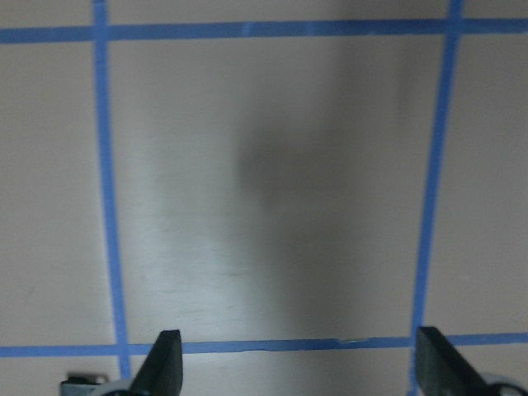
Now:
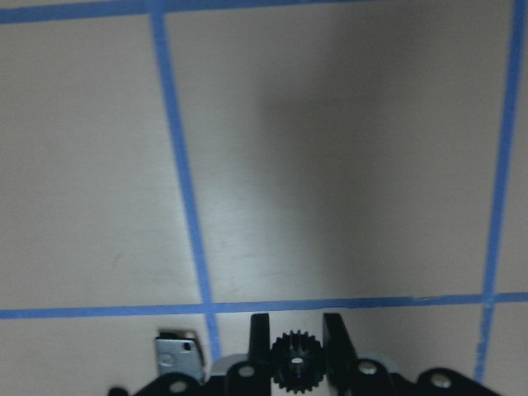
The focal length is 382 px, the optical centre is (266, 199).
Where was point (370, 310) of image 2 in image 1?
[295, 355]
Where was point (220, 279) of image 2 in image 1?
[139, 316]
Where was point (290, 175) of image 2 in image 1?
[216, 209]
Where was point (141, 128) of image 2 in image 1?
[68, 154]
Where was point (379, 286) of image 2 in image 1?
[303, 329]
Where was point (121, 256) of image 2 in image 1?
[34, 288]
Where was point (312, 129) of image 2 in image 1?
[237, 165]
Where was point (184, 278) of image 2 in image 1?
[100, 314]
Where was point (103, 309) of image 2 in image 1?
[8, 348]
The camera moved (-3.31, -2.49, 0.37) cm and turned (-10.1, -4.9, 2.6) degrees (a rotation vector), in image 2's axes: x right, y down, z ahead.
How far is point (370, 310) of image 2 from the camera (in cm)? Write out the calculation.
In image 1: (295, 355)
Lens distortion: small
Without the rotation = (295, 355) rotated by (10.1, 4.9, -2.6) degrees = (331, 280)
Shift in x = 331 - 370 = -39 px
Pixels from centre = 331 - 266 = 65 px
Depth = (focal length × move right - pixels from centre × move ahead) / shift = (382 × (-3.31) - 65 × 0.37) / (-39) = (-1264.42 - 24.05) / (-39) = -1288.47 / (-39) = 33.0 cm
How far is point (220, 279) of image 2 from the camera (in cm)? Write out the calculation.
In image 1: (139, 316)
Lens distortion: small
Without the rotation = (139, 316) rotated by (10.1, 4.9, -2.6) degrees = (182, 248)
Shift in x = 182 - 220 = -38 px
Pixels from centre = 182 - 266 = -84 px
Depth = (focal length × move right - pixels from centre × move ahead) / shift = (382 × (-3.31) - (-84) × 0.37) / (-38) = (-1264.42 - (-31.08)) / (-38) = -1233.34 / (-38) = 32.5 cm
